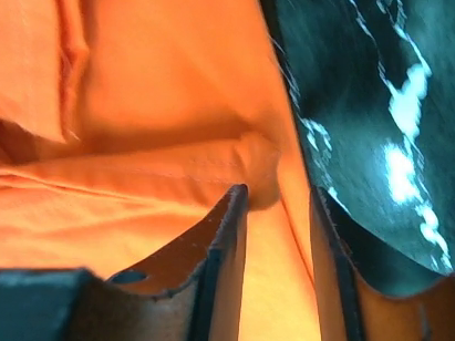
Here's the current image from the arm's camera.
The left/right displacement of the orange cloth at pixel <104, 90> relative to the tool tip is 6.9 cm to the left.
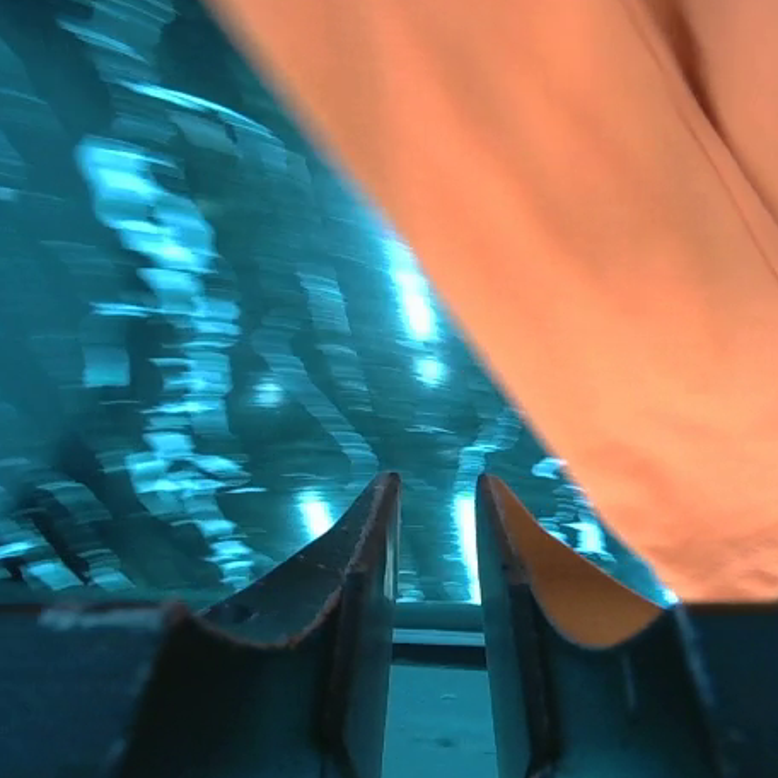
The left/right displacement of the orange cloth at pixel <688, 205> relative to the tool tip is 6.6 cm to the right.
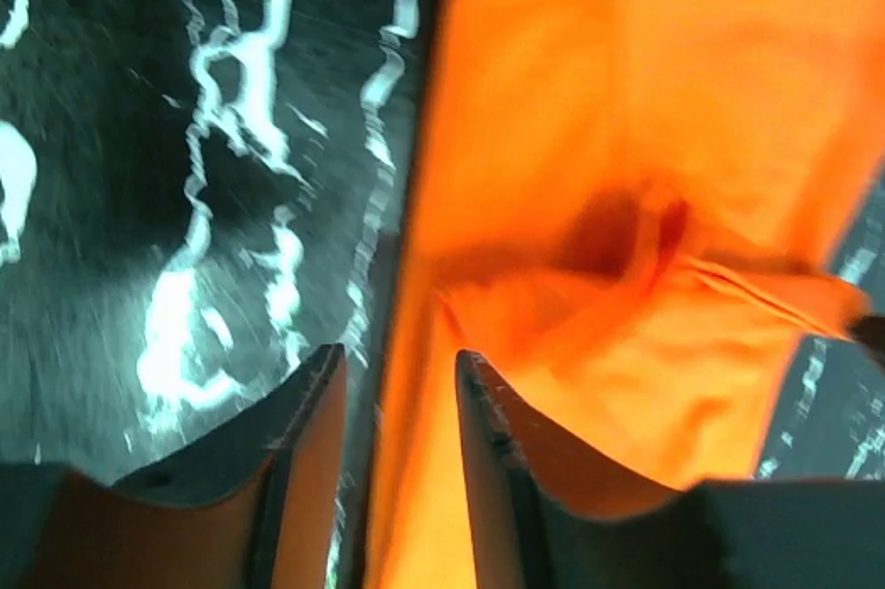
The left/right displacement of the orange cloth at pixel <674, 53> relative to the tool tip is 8.6 cm to the right.
